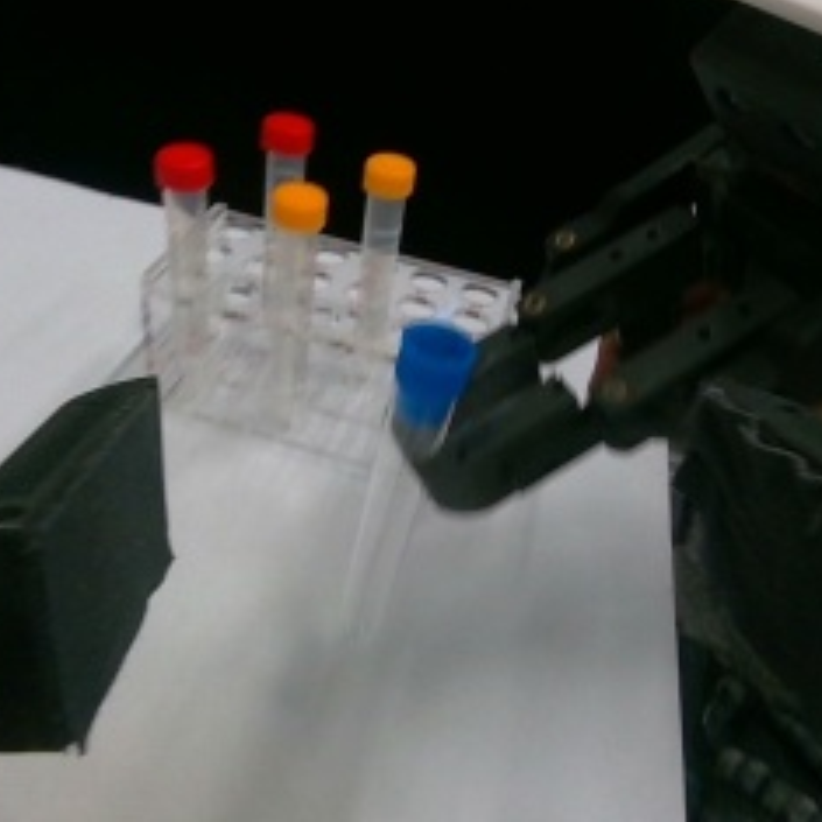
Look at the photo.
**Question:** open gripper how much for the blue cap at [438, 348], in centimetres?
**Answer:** Roughly 1.6 cm.

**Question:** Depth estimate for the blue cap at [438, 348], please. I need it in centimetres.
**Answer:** Approximately 16.7 cm.

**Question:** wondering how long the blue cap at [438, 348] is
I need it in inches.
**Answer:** That's around 0.9 in.

